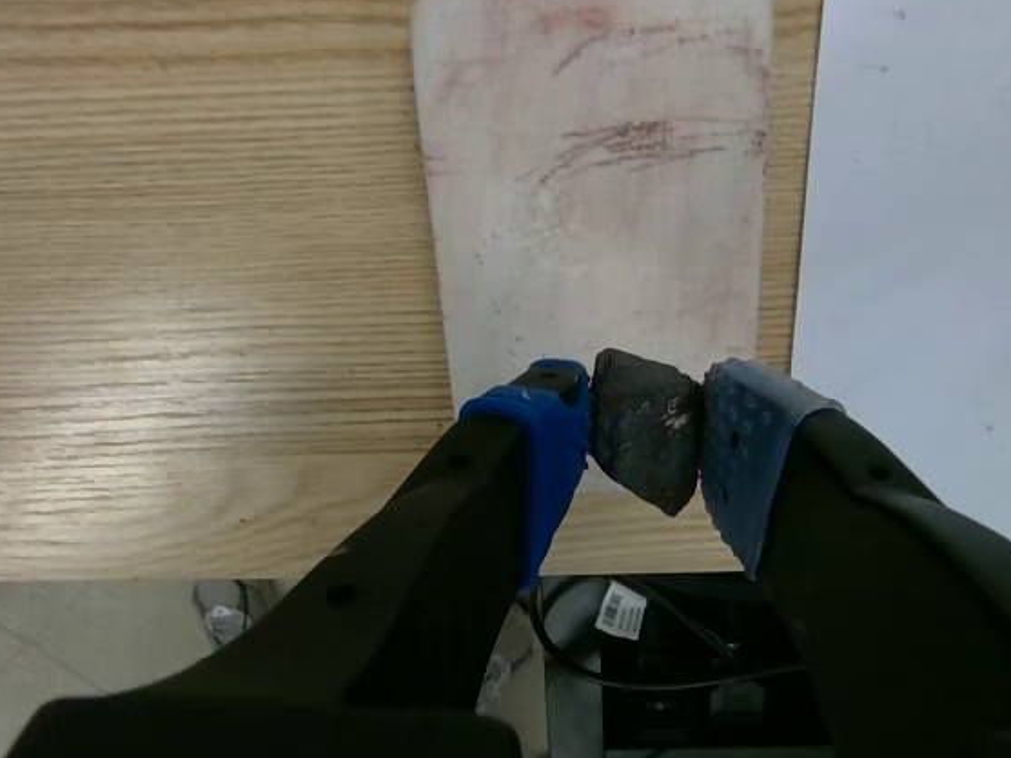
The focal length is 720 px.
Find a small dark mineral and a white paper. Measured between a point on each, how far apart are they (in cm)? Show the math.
Small dark mineral: pixel (645, 405), depth ≈ 14.0 cm
White paper: pixel (968, 303), depth ≈ 15.1 cm
Difference across the image ≈ 7.4 cm
Depth difference = 15.1 − 14.0 = 1.1 cm
Straight-line distance = √(difference across the image² + depth difference²) = √(7.4² + 1.1²) = 7.5 cm
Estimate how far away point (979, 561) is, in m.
0.081
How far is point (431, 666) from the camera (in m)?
0.087
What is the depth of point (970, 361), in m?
0.156
